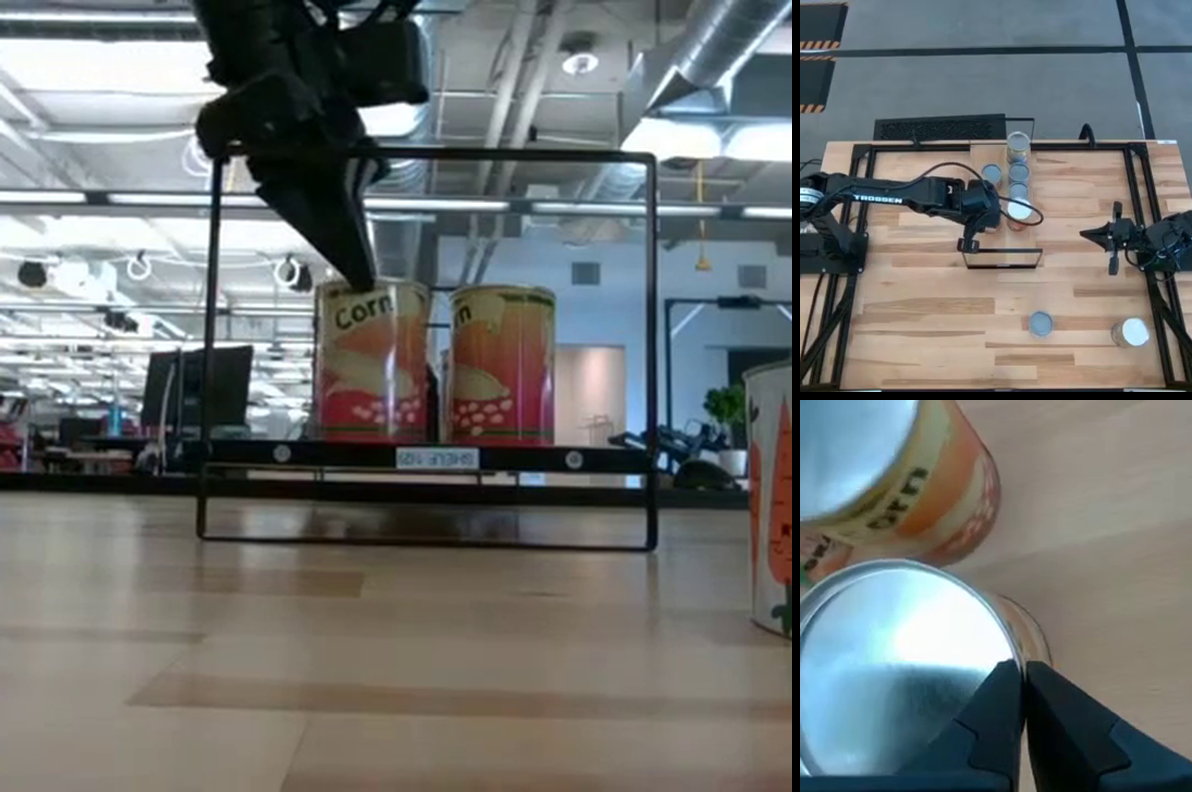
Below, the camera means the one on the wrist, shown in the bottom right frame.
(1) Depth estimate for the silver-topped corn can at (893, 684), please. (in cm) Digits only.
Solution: 10.8
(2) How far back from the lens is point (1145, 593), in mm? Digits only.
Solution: 194
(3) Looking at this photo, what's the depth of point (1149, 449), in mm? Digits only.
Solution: 198
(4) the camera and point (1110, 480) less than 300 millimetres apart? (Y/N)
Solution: Y
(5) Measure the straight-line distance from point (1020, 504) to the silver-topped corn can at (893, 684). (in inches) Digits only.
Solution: 4.8
